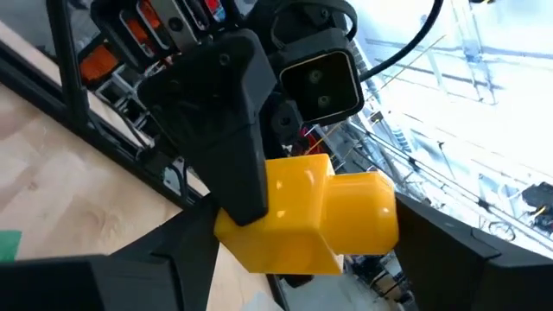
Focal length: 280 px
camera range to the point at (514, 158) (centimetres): 349.6
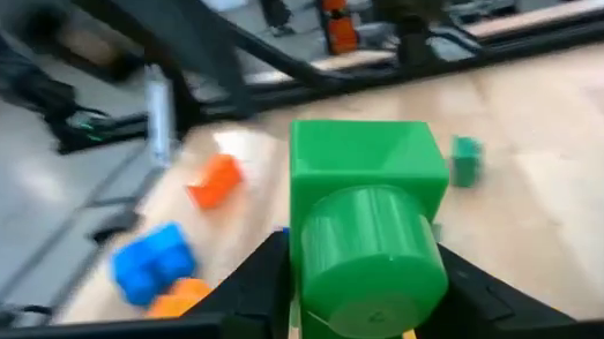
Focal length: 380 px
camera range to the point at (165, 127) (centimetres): 54.3
